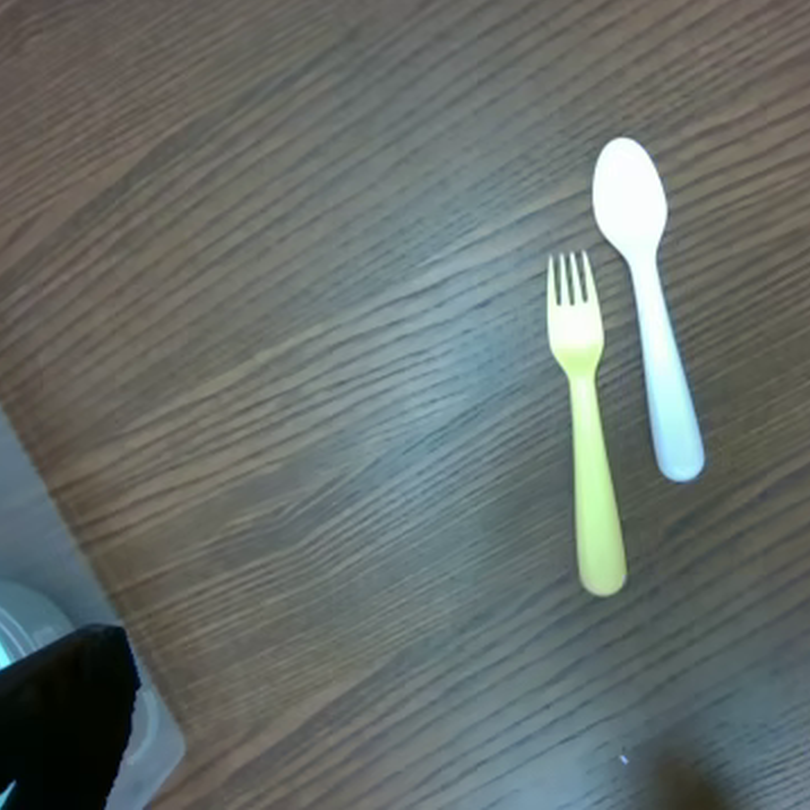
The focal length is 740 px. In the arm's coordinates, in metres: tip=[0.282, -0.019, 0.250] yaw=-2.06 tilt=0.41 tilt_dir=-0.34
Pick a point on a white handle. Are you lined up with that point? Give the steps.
White handle: at (670, 401)
Where the gripper would land: (508, 461)
Offset right in the picture ≈ 0.075 m
Offset up in the picture ≈ 0.030 m
Picture right, in the arm's axes = (cos(yaw), sin(yaw)) = (cos(-2.06), sin(-2.06)) = (-0.470, -0.883)
Picture up, in the arm's axes = (-sin(yaw), cos(yaw)) = (0.883, -0.470)
Move = offset right · picture right + offset up · picture up = 0.075 · (-0.470, -0.883) + 0.030 · (0.883, -0.470) = (-0.009, -0.080) m
Target = tip + move = (0.282, -0.019) + (-0.009, -0.080) = (0.273, -0.099) m
Length of the move = √((-0.009)² + (-0.080)²) = 0.081 m
Lined up (within 0.02 m)? 0.081 ≥ 0.02, so no
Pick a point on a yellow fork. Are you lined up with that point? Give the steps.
Yellow fork: at (575, 320)
Where the gripper would land: (508, 461)
Offset right in the picture ≈ 0.031 m
Offset up in the picture ≈ 0.067 m
Picture right, in the arm's axes = (cos(yaw), sin(yaw)) = (cos(-2.06), sin(-2.06)) = (-0.470, -0.883)
Picture up, in the arm's axes = (-sin(yaw), cos(yaw)) = (0.883, -0.470)
Move = offset right · picture right + offset up · picture up = 0.031 · (-0.470, -0.883) + 0.067 · (0.883, -0.470) = (0.045, -0.059) m
Target = tip + move = (0.282, -0.019) + (0.045, -0.059) = (0.327, -0.078) m
Length of the move = √(0.045² + (-0.059)²) = 0.074 m
Lined up (within 0.02 m)? 0.074 ≥ 0.02, so no
